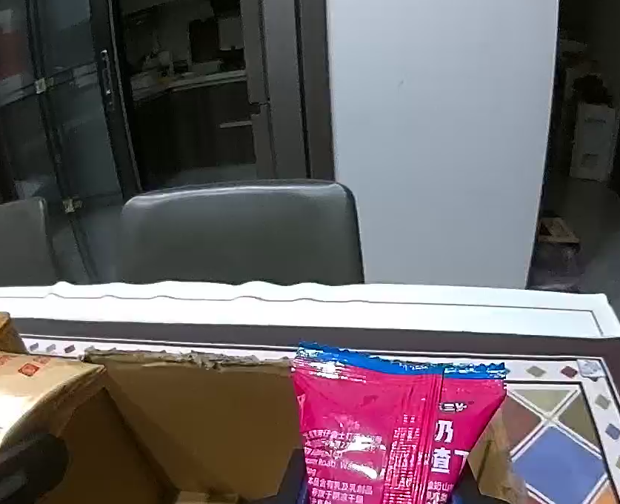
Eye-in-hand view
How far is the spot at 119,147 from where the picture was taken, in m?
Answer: 1.474
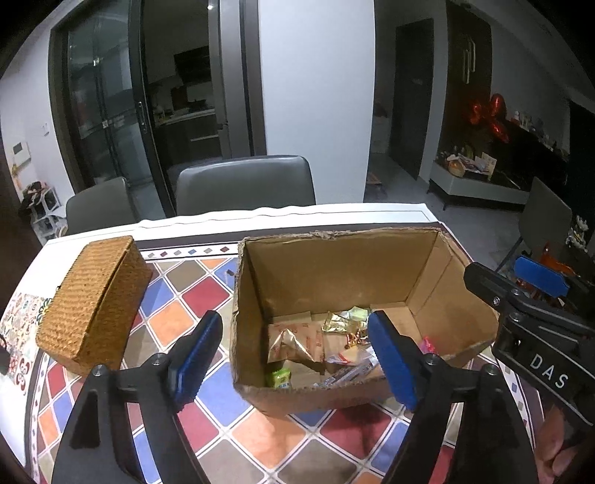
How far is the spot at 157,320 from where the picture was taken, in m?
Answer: 0.317
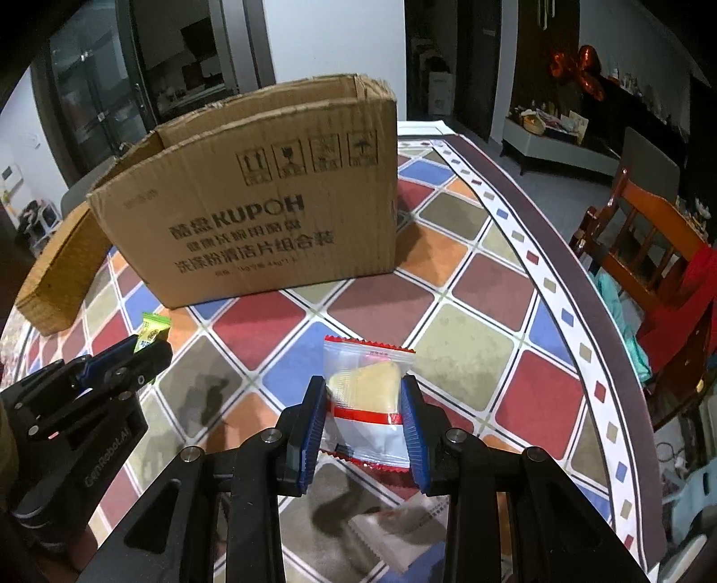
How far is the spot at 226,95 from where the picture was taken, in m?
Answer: 2.102
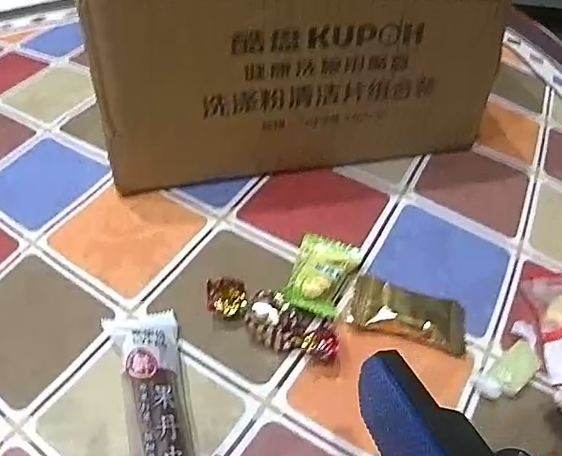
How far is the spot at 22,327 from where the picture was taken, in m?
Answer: 0.219
